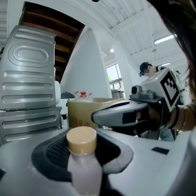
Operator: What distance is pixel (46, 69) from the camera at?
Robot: 47.7 centimeters
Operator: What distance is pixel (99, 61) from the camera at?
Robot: 117.9 centimeters
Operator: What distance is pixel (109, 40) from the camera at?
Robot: 158.8 centimeters
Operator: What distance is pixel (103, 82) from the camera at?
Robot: 118.1 centimeters
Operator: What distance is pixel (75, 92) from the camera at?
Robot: 84.2 centimeters
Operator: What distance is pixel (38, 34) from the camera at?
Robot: 39.5 centimeters
